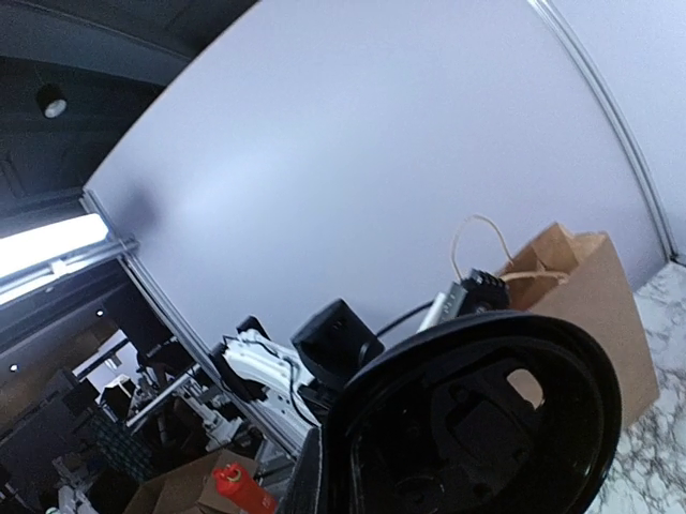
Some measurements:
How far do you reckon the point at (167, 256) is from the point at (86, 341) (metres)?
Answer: 4.727 m
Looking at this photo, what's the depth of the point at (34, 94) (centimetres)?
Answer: 197.8 cm
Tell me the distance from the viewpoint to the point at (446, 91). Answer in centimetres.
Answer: 60.5 cm
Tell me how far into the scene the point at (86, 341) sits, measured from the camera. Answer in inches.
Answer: 165.3 in
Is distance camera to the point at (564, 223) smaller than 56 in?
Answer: yes
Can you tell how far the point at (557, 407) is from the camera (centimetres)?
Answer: 9.0 cm
